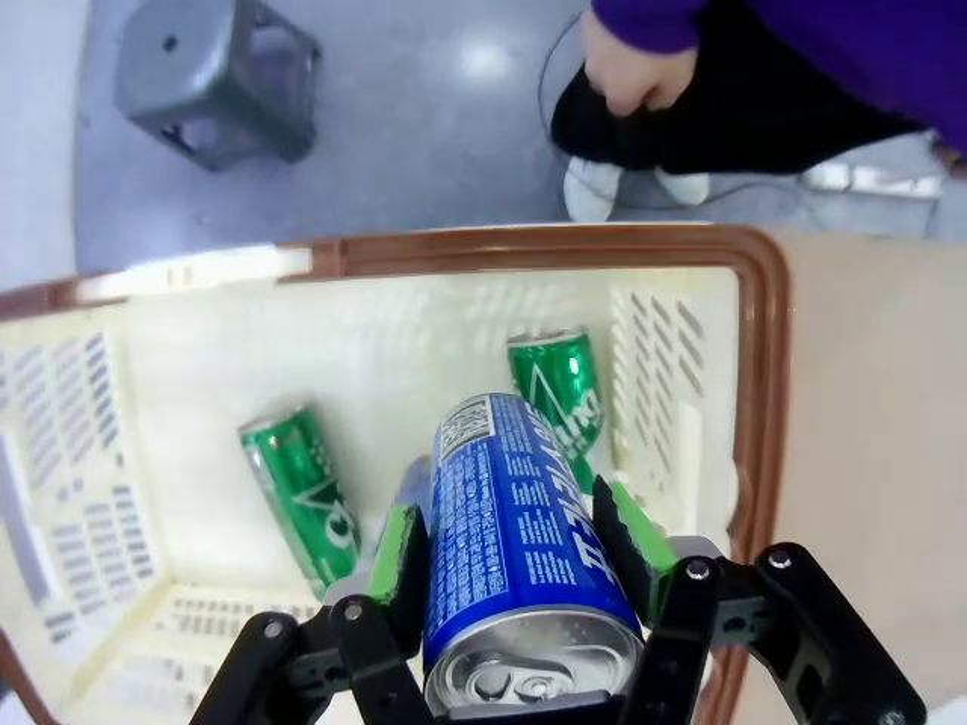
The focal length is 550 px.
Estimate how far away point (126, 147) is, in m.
1.171
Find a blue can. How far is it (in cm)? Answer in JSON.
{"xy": [512, 561], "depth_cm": 11.4}
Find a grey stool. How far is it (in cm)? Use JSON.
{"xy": [219, 77], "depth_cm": 76.2}
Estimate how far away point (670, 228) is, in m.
0.146
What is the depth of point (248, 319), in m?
0.352
